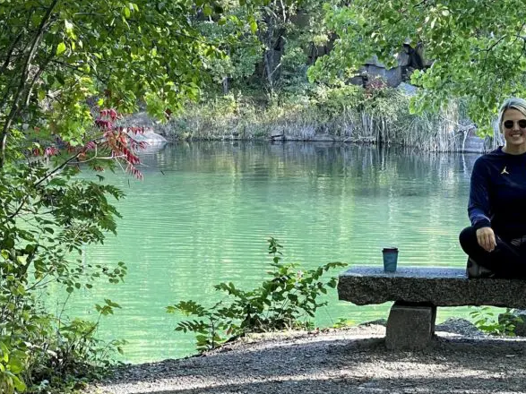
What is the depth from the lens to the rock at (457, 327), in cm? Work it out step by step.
Edges: (436, 326), (484, 333)
Real size across the line of sight: about 35.7 cm
Size in pixels = sqrt((484 - 436)^2 + (333 - 326)^2) = 49 px
Focal length: about 900 px
Distance = focal length * real size / size in pixels = 900 * 35.7 / 49 = 655.7 cm
